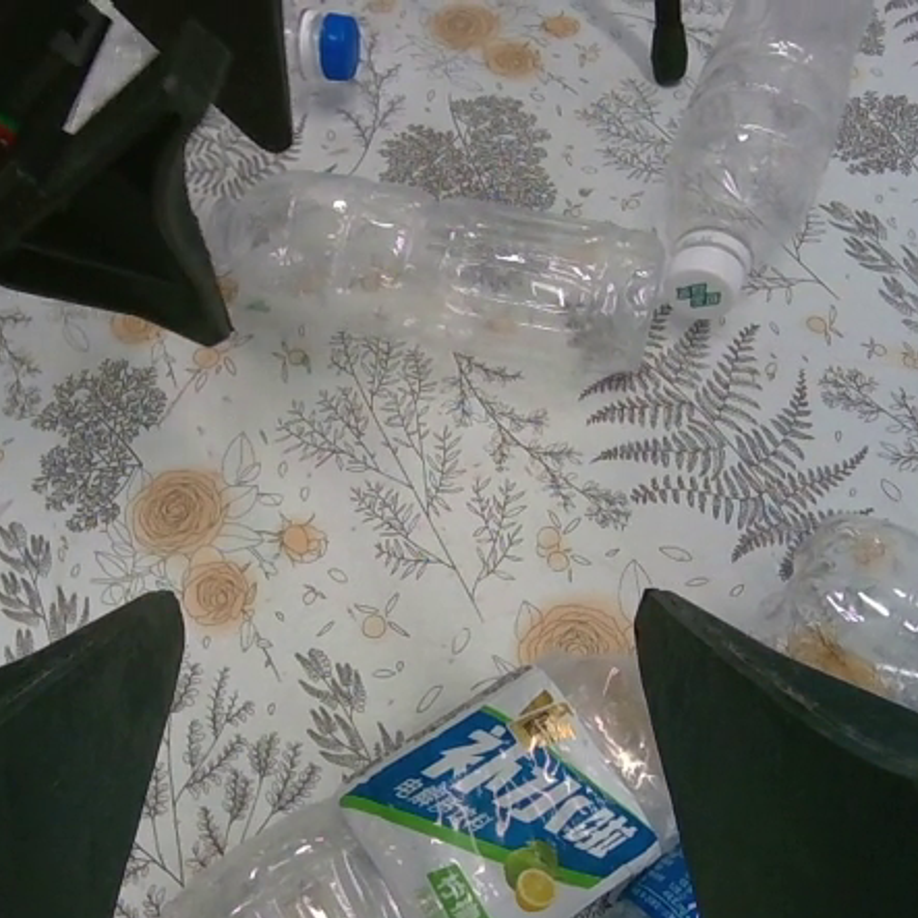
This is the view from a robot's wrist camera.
> My fingers vs the labelled bottle at column 881, row 610: how far apart, left to right?
Options: right 14.0 cm | left 14.0 cm
right 14.0 cm
> My fingers vs the white cap at column 711, row 260: how far apart, left to right?
Options: left 11.7 cm | right 11.7 cm
right 11.7 cm
> tcp to the labelled bottle at column 881, row 610 along the approach axis, how far
Options: 7.6 cm | 3.3 cm | 5.0 cm | 2.2 cm
5.0 cm
> Question for the scene: gripper goes 30 cm ahead in its facing direction — is the white cap at column 711, row 260 still beyond it?
Options: No | Yes
No
